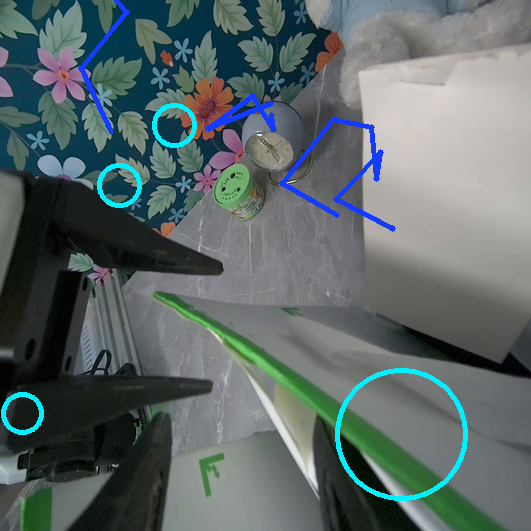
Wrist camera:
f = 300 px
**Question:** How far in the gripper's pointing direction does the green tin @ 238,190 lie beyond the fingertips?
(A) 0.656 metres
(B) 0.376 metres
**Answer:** B

